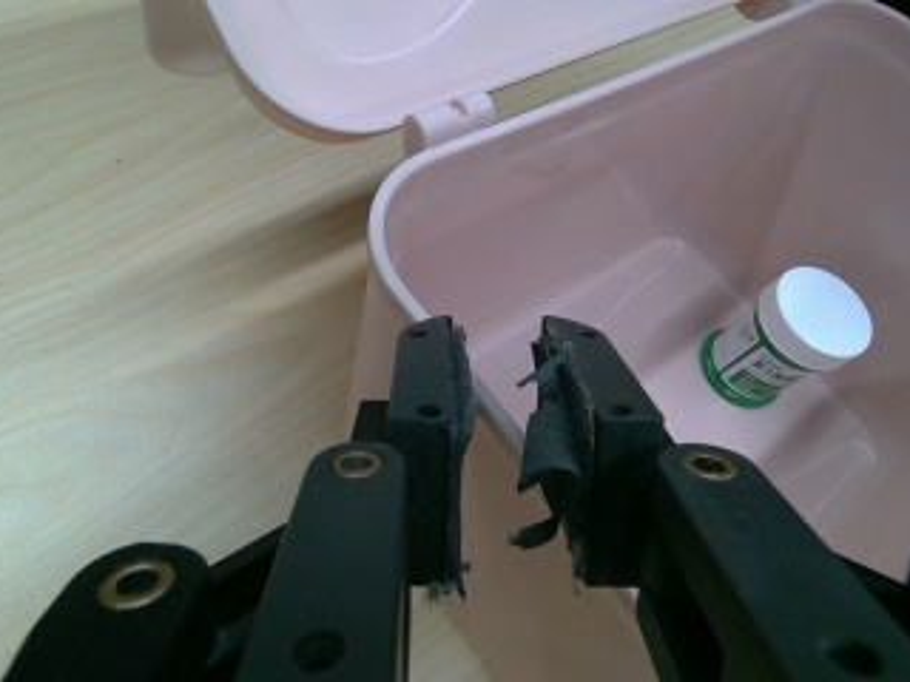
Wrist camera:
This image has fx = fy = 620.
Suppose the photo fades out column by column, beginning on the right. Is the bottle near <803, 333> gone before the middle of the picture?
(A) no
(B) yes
B

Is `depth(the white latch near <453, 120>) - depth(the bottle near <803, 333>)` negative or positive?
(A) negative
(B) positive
A

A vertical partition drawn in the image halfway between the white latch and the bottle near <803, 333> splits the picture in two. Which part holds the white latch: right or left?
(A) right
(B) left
B

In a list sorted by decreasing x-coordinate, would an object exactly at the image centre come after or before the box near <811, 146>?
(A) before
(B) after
B

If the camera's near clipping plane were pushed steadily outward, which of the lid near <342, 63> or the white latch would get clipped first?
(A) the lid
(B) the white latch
B

